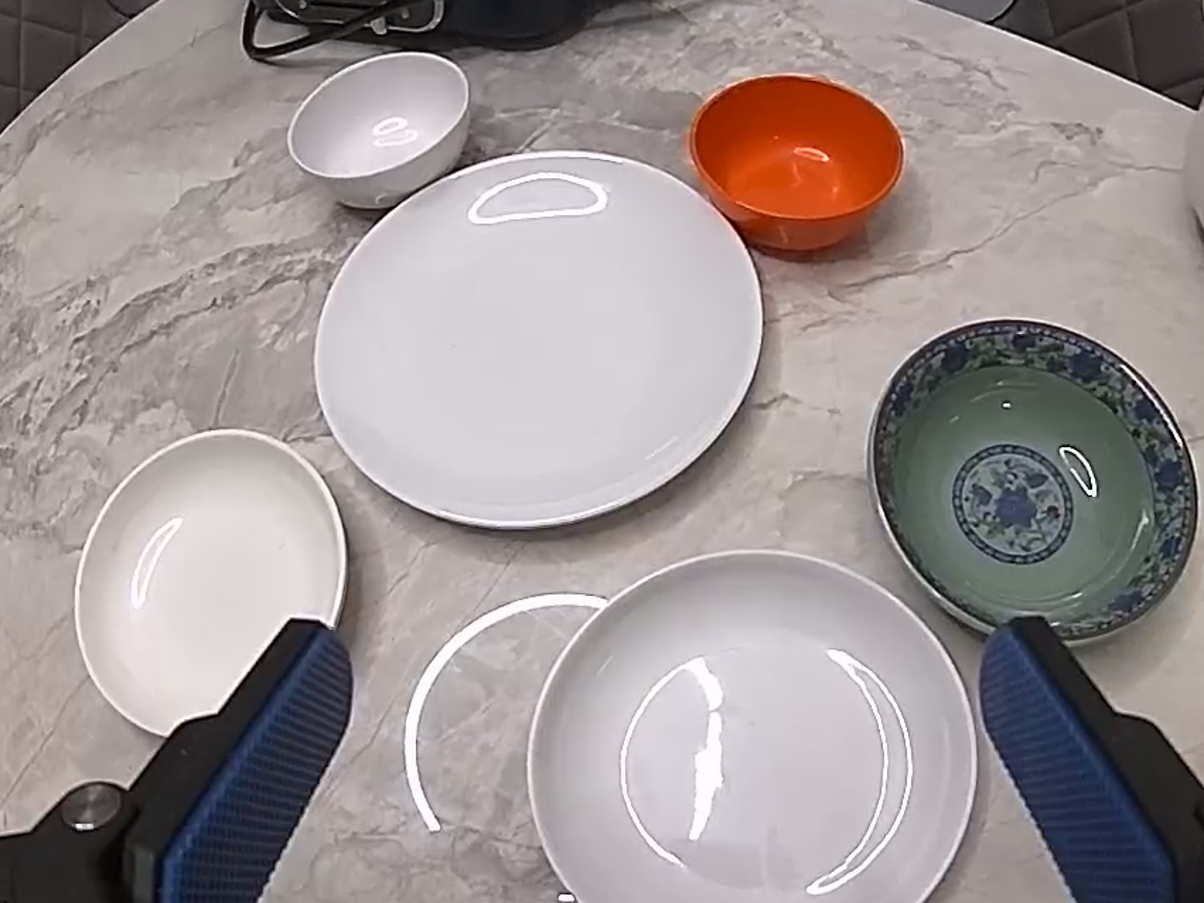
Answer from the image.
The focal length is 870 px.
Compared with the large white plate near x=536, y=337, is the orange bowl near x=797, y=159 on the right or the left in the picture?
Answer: Right
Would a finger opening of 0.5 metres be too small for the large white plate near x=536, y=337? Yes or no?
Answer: No
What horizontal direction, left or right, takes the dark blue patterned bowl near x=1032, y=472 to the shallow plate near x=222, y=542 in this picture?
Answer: Left
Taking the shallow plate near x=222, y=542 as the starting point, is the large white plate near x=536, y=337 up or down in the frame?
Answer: Up
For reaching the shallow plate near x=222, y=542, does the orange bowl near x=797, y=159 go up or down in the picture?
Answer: Down
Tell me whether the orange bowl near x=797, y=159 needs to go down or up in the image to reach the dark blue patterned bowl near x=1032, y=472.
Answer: Down
